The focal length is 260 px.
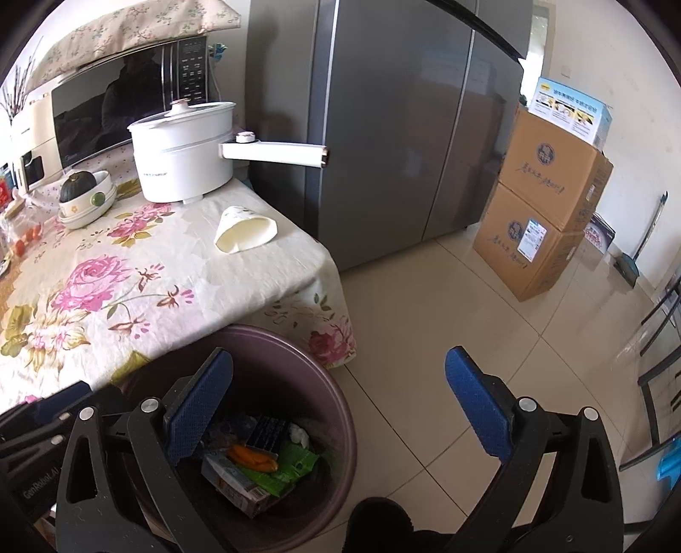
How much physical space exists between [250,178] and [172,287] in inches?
27.38

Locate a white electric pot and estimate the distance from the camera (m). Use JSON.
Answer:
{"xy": [183, 155], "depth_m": 0.369}

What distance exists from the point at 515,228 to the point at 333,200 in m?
0.65

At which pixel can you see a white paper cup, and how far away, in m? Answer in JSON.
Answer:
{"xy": [245, 232], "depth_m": 0.340}

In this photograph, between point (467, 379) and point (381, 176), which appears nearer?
point (467, 379)

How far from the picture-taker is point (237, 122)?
82.0 cm

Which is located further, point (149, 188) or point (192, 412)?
point (149, 188)

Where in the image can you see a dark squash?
[76, 185]

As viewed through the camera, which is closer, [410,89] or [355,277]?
[410,89]

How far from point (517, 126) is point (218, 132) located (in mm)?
891

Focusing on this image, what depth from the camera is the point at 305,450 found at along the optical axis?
1.259ft

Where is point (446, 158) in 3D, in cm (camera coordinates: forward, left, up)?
(66.2, -30.6, 34.5)

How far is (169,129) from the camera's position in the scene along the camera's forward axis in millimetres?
321

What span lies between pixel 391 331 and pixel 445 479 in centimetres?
39.1

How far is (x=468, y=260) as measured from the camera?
0.92 m

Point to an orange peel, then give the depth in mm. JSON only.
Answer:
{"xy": [252, 457], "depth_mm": 313}

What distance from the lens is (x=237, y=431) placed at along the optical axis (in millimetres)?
392

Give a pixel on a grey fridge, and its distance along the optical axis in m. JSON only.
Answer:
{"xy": [404, 128], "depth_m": 0.514}

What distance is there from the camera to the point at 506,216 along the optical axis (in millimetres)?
780

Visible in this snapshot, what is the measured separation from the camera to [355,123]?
0.45 meters

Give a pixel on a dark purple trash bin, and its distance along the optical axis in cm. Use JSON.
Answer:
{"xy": [341, 409], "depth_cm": 22.7}

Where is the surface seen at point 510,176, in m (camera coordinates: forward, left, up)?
(0.725, -0.592, 0.352)

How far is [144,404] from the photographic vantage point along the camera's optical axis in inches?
2.39
